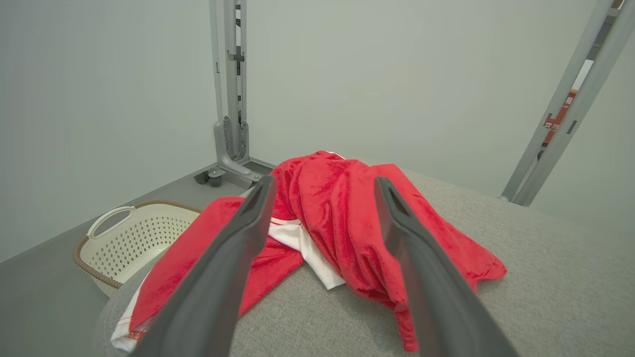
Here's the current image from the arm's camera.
<question>In this photo, does the basket at (134, 238) lie less than 330 millimetres from the point the shot was taken from? Return a boolean.</question>
<answer>False</answer>
<question>Depth reading at the garment at (343, 218)? Use a full sentence.</question>
<answer>Seen from the camera, the garment at (343, 218) lies at a depth of 241 millimetres.</answer>
<question>Camera distance of the surface at (556, 179)? Use a full sentence.</question>
<answer>Looking through the camera, the surface at (556, 179) is about 629 millimetres away.</answer>
<question>Has the surface at (111, 148) got more than 2000 millimetres of space between it and the camera? Return a boolean.</question>
<answer>False</answer>
<question>Compute the norm of the vector from the garment at (343, 218) to the basket at (134, 238). Use a full sentence.</question>
<answer>From the garment at (343, 218) to the basket at (134, 238) it is 638 millimetres.</answer>
<question>How much further away from here is the surface at (515, 151) than the surface at (383, 279)? Use a full sentence.</question>
<answer>In this image, the surface at (515, 151) is behind the surface at (383, 279) by roughly 471 millimetres.</answer>
<question>Tell me how far into the scene the surface at (550, 277) sits, measured from the camera. Use a full sentence.</question>
<answer>From the lens, the surface at (550, 277) is about 271 millimetres away.</answer>
<question>From the camera, how far is the surface at (548, 120)? Use a full sentence.</question>
<answer>Relative to the camera, the surface at (548, 120) sits at a depth of 600 millimetres.</answer>
